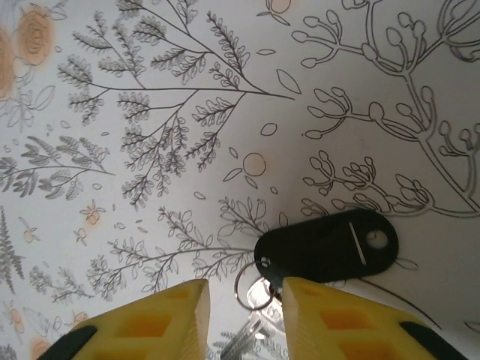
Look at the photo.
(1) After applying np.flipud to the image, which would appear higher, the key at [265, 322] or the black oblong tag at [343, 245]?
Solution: the key
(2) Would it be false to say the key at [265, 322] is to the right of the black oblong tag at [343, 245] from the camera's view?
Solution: yes
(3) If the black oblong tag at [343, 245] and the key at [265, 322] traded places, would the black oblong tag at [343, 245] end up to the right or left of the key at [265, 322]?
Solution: left
